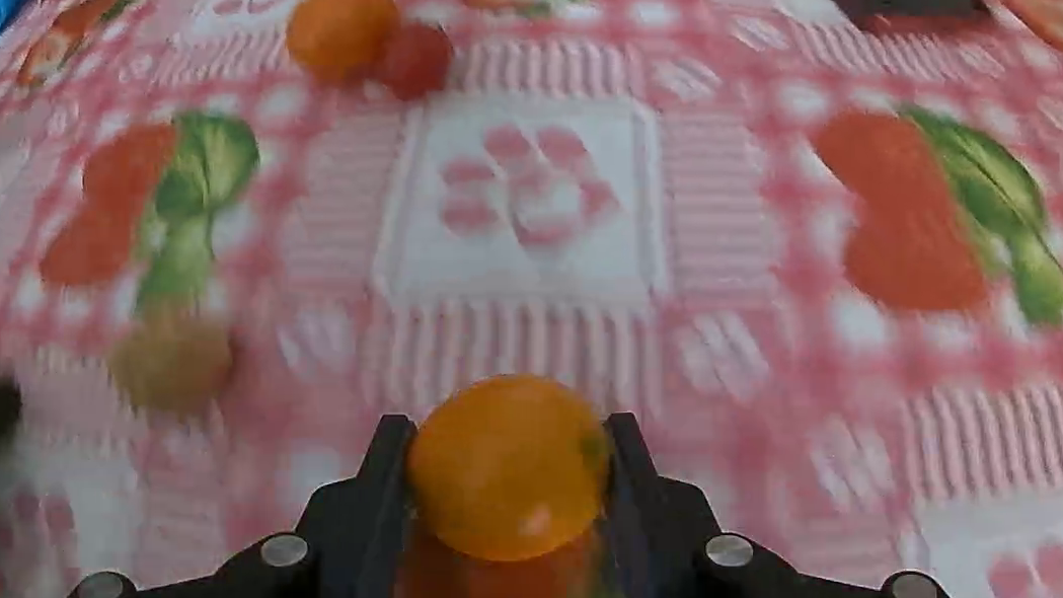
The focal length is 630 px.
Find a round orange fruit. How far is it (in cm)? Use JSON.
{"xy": [508, 481], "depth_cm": 9.8}
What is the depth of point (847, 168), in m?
0.162
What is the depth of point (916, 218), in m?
0.150
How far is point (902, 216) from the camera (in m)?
0.151
